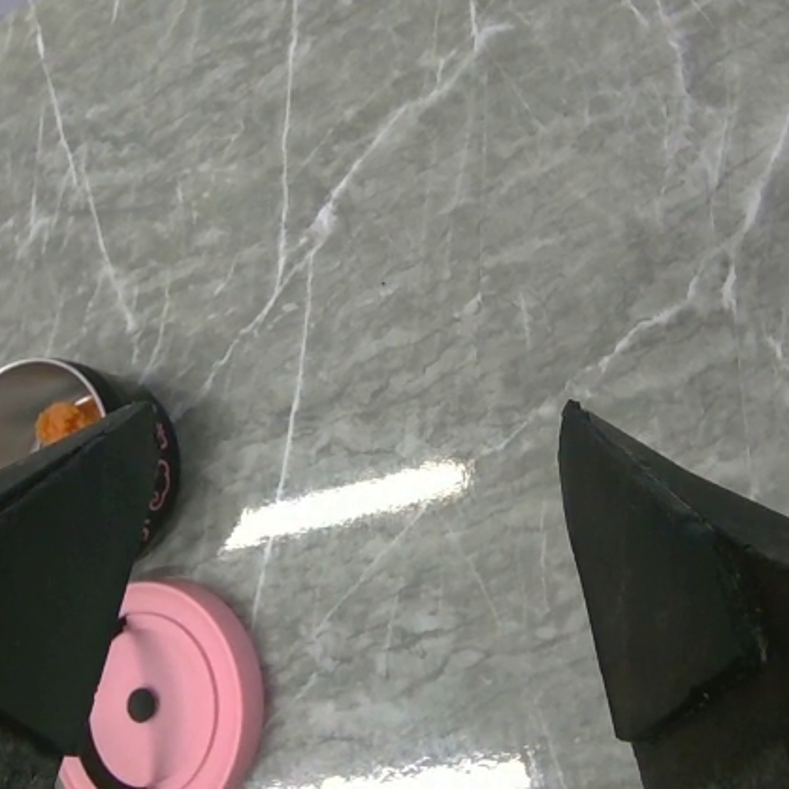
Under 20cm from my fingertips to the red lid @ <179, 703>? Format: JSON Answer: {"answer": false}
